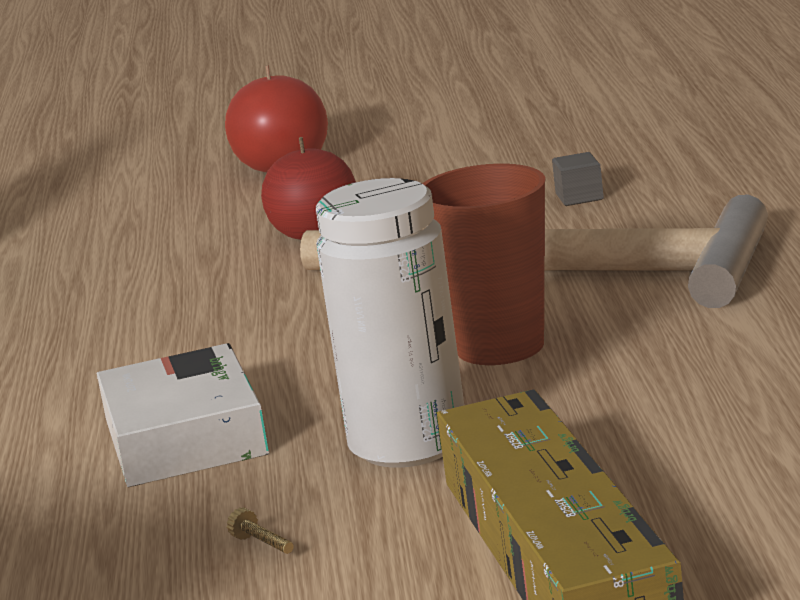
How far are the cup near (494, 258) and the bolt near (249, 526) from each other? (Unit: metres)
About 0.214 meters.
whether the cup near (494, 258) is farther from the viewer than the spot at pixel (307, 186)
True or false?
False.
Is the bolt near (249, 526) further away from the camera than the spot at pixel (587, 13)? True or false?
False.
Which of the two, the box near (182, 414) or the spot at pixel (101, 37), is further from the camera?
The spot at pixel (101, 37).
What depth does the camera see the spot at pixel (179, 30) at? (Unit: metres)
About 1.893 meters.
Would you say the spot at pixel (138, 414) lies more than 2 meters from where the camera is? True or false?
False.
